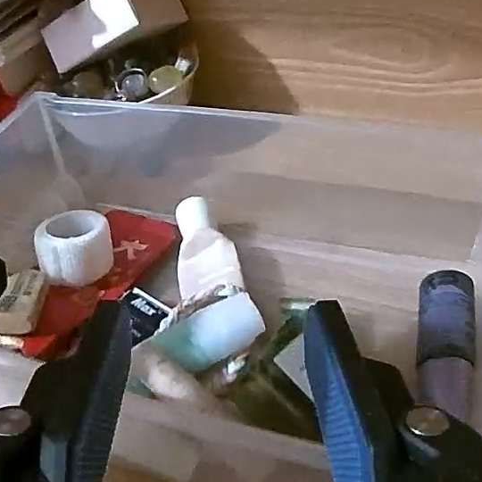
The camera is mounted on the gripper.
<question>Which vertical rule-of-thirds line is the white tape roll near <70, 244> nearer to: right or left?</question>
<answer>left</answer>
<question>Where would the red packet near <140, 239> land, bottom or top, once the image is given a quarter-turn counterclockwise?</question>
<answer>bottom</answer>
<question>Should a person facing the camera turn right to look at the white tape roll near <70, 244>?</question>
<answer>yes</answer>
